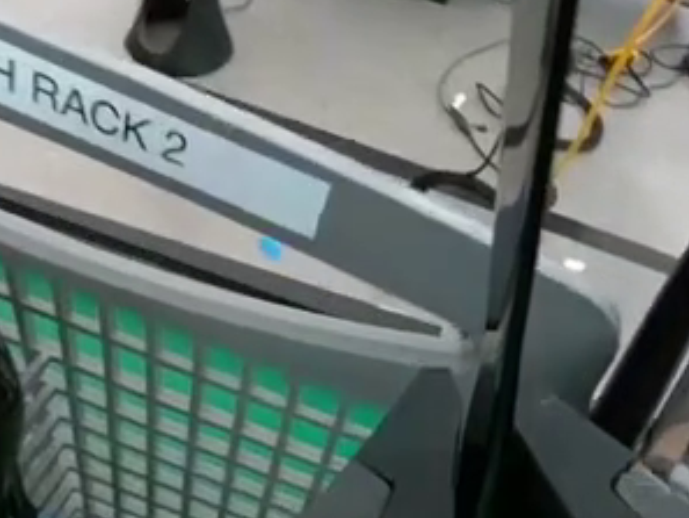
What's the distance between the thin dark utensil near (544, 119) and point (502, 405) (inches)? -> ~1.3 in
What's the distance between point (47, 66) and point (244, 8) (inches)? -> ~78.6 in
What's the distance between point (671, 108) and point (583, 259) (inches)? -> ~31.3 in
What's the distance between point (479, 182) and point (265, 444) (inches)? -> ~62.5 in
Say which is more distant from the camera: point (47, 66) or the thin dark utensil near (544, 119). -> point (47, 66)
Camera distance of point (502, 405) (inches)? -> ~3.3 in
